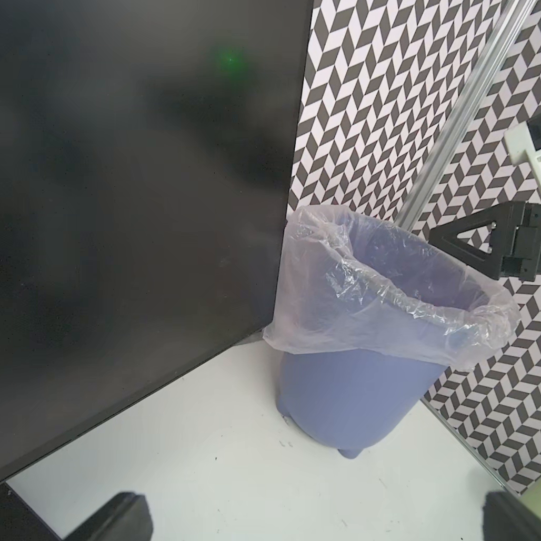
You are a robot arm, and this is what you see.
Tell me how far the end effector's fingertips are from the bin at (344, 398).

My estimate: 0.370 meters.

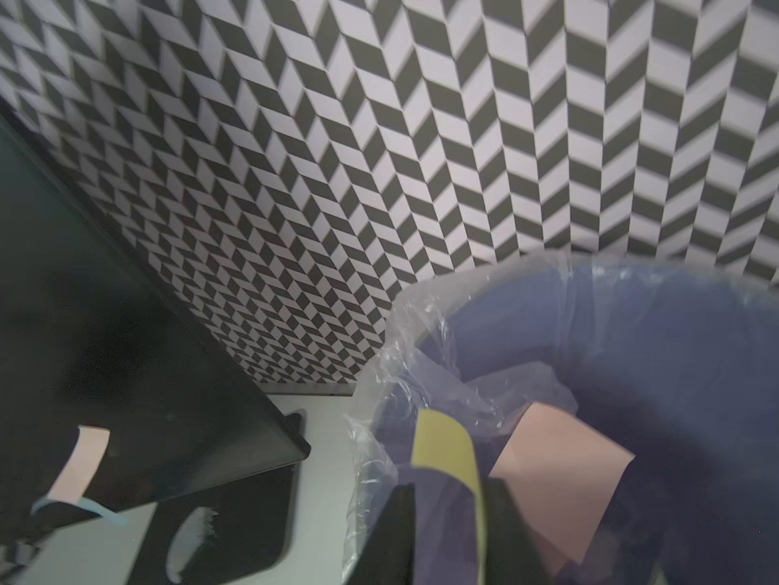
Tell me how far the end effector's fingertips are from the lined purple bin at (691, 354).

My estimate: 0.219 meters.

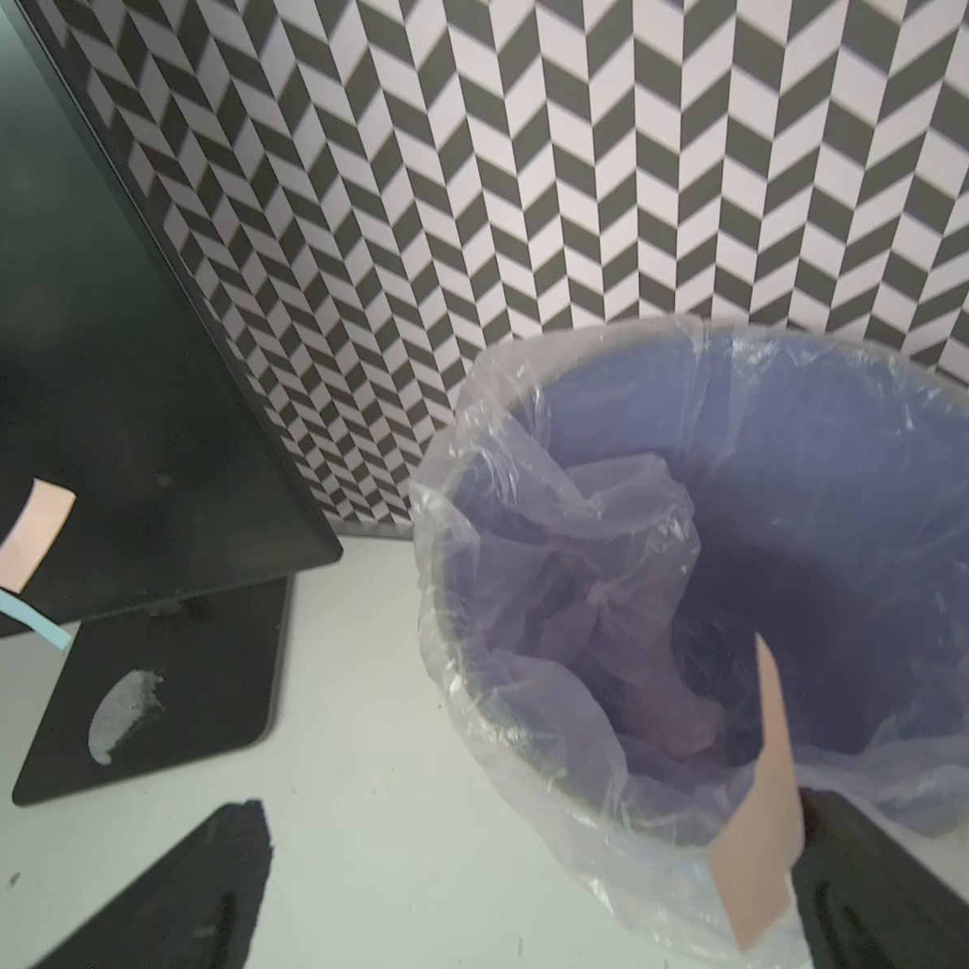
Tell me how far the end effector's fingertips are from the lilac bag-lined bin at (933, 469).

My estimate: 0.264 meters.

